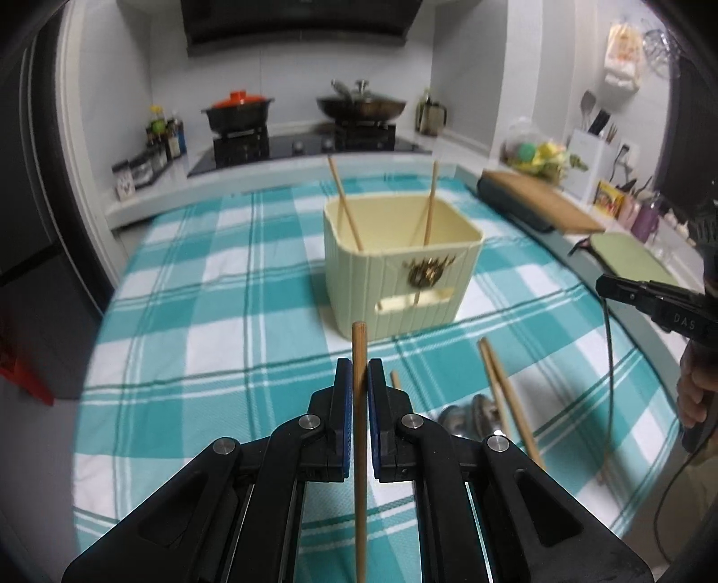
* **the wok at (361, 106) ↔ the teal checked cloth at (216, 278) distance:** 68.1 cm
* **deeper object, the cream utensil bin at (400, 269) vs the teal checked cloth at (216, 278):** the teal checked cloth
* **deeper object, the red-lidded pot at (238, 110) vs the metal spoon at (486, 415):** the red-lidded pot
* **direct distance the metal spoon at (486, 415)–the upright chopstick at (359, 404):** 18.1 cm
